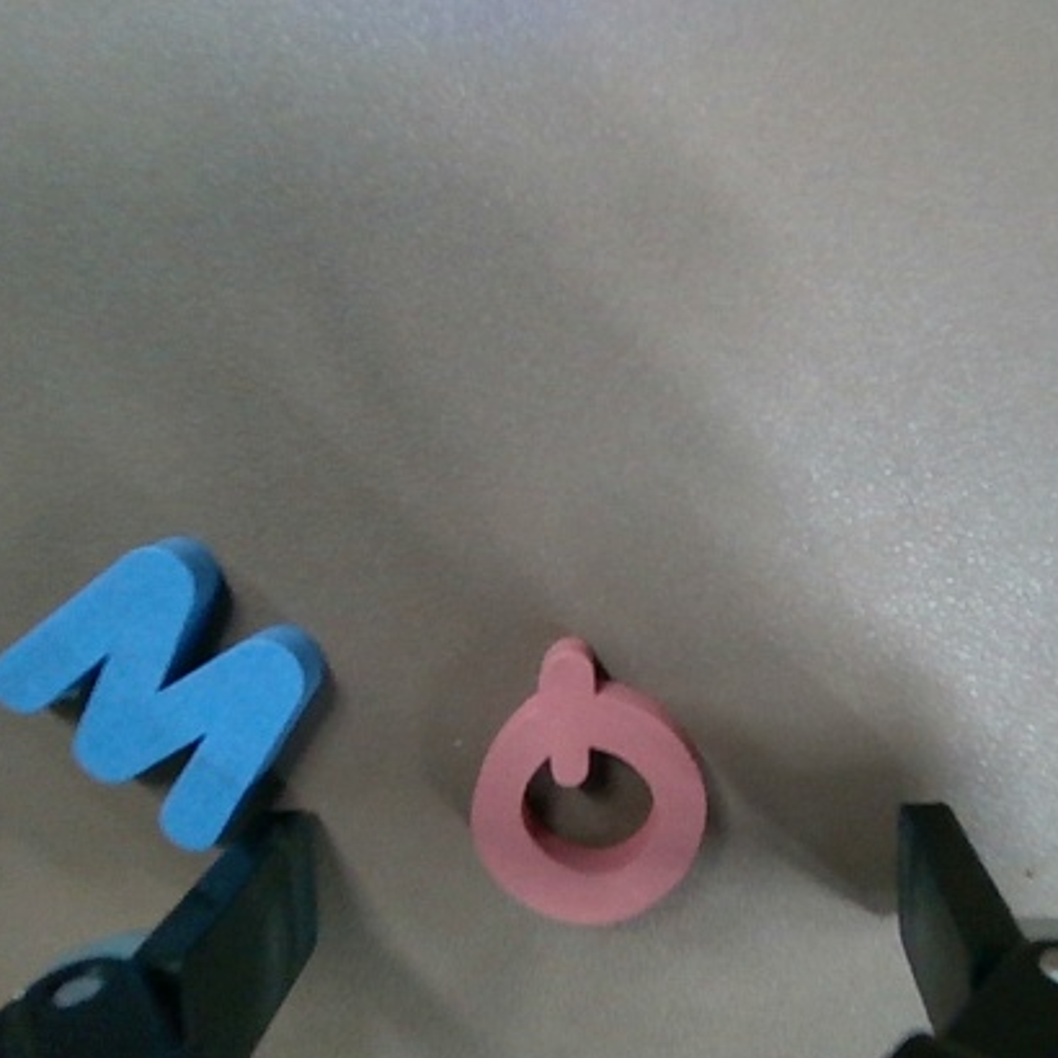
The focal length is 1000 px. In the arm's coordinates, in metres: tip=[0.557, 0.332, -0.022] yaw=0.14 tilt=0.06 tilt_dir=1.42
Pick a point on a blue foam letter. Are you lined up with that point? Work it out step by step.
Blue foam letter: pixel (127, 633)
Spot straight below the gripper: (607, 821)
Offset right in the image ≈ -0.064 m
Offset up in the image ≈ 0.038 m
Image right, in the arm's axes = (cos(yaw), sin(yaw)) = (cos(0.14), sin(0.14)) = (0.990, 0.140)
Image up, in the arm's axes = (-sin(yaw), cos(yaw)) = (-0.140, 0.990)
Move = offset right × image right + offset up × image up = -0.064 × (0.990, 0.140) + 0.038 × (-0.140, 0.990) = (-0.069, 0.029) m
Goal = tip + move = (0.557, 0.332) + (-0.069, 0.029) = (0.488, 0.361) m
Distance to move = √((-0.069)² + 0.029²) = 0.075 m
Lined up (within 0.02 m)? 0.075 ≥ 0.02, so no
